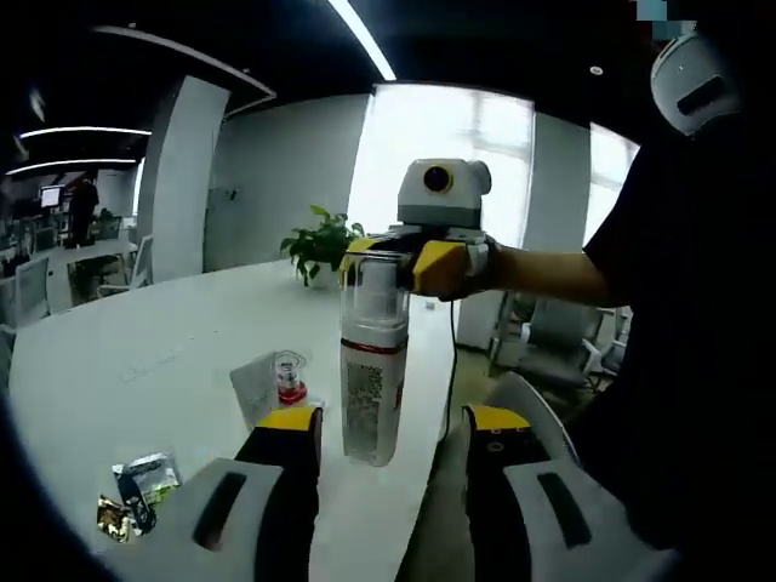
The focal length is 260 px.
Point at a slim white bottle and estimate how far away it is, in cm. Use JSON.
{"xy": [376, 308], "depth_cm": 10.6}
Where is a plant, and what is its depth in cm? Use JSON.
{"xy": [321, 245], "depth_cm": 101.8}
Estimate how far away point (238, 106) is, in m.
2.658
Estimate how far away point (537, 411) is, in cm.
24.6
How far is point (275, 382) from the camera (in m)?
0.237
